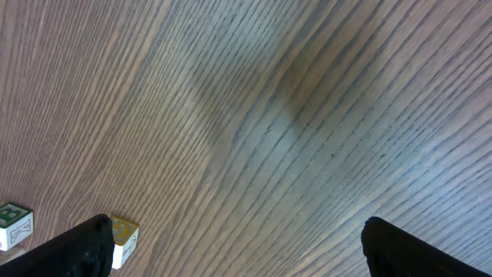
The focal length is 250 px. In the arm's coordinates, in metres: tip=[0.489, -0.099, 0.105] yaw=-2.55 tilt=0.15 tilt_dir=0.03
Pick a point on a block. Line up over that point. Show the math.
Block: at (16, 215)
Going straight down, the gripper lands at: (262, 135)
Gap right in the picture ≈ -0.254 m
Gap up in the picture ≈ -0.099 m
Picture right, in the arm's axes = (cos(yaw), sin(yaw)) = (cos(-2.55), sin(-2.55)) = (-0.830, -0.558)
Picture up, in the arm's axes = (-sin(yaw), cos(yaw)) = (0.558, -0.830)
Move = gap right × picture right + gap up × picture up = -0.254 × (-0.830, -0.558) + (-0.099) × (0.558, -0.830) = (0.156, 0.224) m
Goal = tip + move = (0.489, -0.099) + (0.156, 0.224) = (0.645, 0.125) m
Length of the move = √(0.156² + 0.224²) = 0.273 m
Already lined up (within 0.02 m)? 0.273 ≥ 0.02, so no
